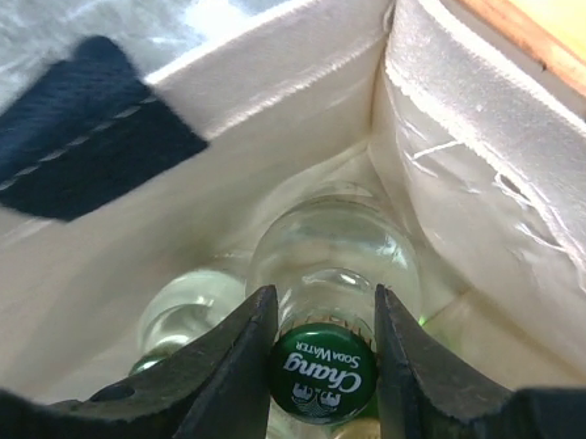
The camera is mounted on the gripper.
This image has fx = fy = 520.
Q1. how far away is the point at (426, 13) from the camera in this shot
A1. Approx. 9.0cm

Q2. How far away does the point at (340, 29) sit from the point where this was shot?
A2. Approx. 10.0cm

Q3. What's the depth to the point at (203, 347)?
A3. Approx. 9.8cm

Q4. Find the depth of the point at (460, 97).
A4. Approx. 10.1cm

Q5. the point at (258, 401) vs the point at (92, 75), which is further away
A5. The point at (92, 75)

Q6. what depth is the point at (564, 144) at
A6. Approx. 9.4cm

